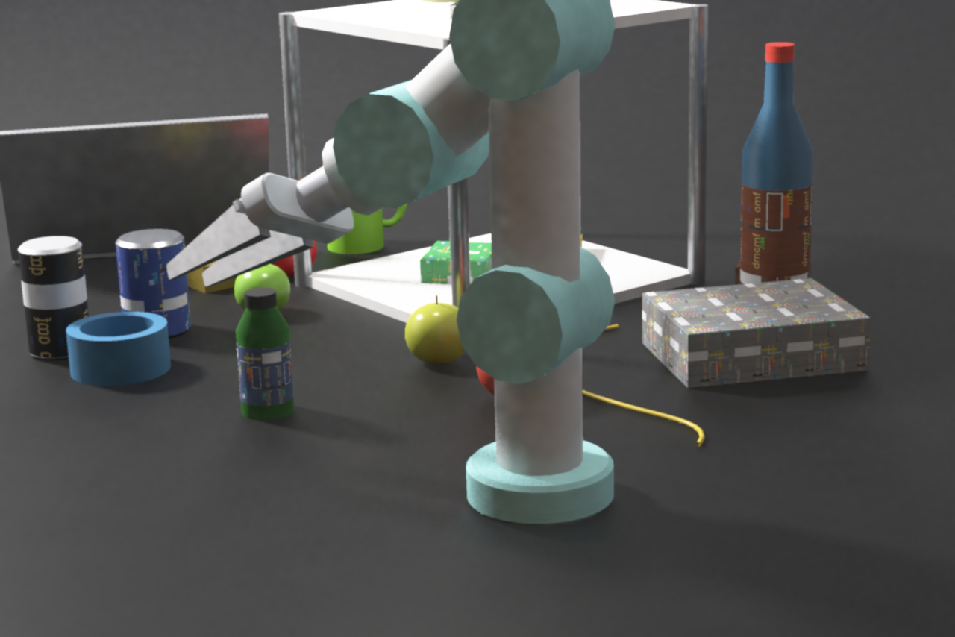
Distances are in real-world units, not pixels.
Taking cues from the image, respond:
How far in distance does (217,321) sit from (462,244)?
327 millimetres

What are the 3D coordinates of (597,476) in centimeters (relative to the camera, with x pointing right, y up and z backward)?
(9.7, -12.8, -143.2)

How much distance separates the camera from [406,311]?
1.971 metres

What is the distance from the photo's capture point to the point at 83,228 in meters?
2.247

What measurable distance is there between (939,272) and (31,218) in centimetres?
112.4

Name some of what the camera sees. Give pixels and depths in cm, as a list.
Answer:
- laptop (127, 178): 220.5 cm
- bottle (777, 182): 188.2 cm

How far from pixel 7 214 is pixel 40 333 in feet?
1.286

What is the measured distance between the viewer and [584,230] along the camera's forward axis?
2.354 m

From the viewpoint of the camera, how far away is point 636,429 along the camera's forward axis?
162.9 cm

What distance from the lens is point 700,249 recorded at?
2.077 meters

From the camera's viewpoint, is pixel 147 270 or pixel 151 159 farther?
pixel 151 159

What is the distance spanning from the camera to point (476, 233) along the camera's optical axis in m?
2.355

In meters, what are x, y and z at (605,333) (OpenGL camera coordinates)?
(0.139, -0.016, -1.916)

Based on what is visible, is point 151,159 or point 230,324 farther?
point 151,159

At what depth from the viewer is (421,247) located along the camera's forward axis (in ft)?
7.529

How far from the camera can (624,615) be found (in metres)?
1.266

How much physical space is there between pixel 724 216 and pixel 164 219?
0.754 metres

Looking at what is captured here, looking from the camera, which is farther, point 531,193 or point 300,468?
point 300,468
